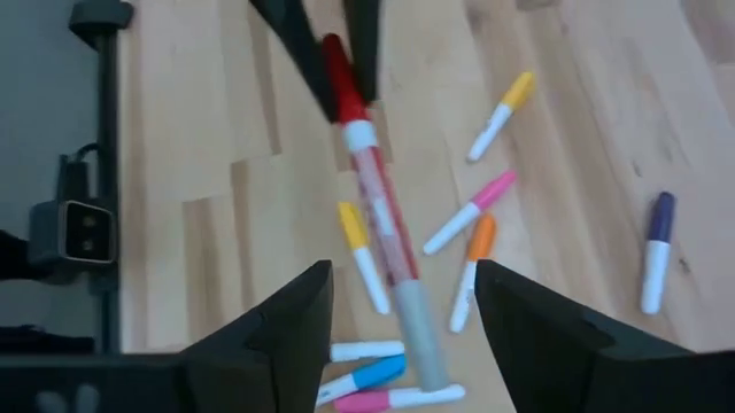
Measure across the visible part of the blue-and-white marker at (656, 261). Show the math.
Physical size ~ 8.9 cm
Edges: (650, 314), (665, 192)
Apparent size = sqrt((665 - 650)**2 + (314 - 192)**2) = 123 px
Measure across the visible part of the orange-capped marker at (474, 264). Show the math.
Physical size ~ 8.9 cm
Edges: (454, 332), (490, 215)
Apparent size = sqrt((490 - 454)**2 + (332 - 215)**2) = 122 px
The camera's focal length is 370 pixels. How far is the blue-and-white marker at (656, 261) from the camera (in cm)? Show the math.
Distance from the camera = focal length * physical size / apparent size = 370 * 8.9 / 123 = 26.8 cm
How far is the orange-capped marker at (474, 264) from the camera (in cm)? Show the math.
Distance from the camera = focal length * physical size / apparent size = 370 * 8.9 / 122 = 27.0 cm
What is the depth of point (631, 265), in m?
0.27
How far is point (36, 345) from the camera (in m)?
0.29
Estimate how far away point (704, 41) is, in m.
0.30
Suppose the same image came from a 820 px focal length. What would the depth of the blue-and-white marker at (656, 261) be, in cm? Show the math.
Distance from the camera = focal length * physical size / apparent size = 820 * 8.9 / 123 = 59.3 cm
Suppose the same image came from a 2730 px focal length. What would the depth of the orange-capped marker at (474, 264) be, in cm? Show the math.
Distance from the camera = focal length * physical size / apparent size = 2730 * 8.9 / 122 = 199.2 cm
